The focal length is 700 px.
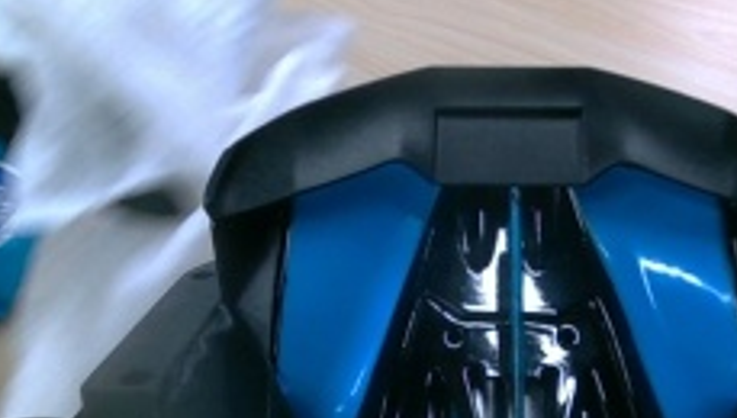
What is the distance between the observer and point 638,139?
7.1 cm

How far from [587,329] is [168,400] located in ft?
0.137

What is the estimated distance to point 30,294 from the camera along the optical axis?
0.281 m

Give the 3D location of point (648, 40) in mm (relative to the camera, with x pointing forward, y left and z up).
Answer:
(295, -120, 72)

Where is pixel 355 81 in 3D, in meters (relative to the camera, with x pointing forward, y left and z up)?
(0.336, 0.005, 0.059)

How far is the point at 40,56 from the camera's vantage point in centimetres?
13.9

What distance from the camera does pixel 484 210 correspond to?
0.248 ft

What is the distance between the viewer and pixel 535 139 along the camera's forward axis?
7.3 cm

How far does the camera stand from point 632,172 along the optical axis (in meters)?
0.073

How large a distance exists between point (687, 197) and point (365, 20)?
1.063 feet

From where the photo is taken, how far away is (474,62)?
0.321m

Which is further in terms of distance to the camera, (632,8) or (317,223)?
(632,8)

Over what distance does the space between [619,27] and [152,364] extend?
0.965 feet

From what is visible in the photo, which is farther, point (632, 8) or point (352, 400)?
point (632, 8)

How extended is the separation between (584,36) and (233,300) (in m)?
0.272

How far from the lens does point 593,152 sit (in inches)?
2.83

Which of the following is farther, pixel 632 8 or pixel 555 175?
pixel 632 8

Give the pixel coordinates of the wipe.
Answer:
(136,30)
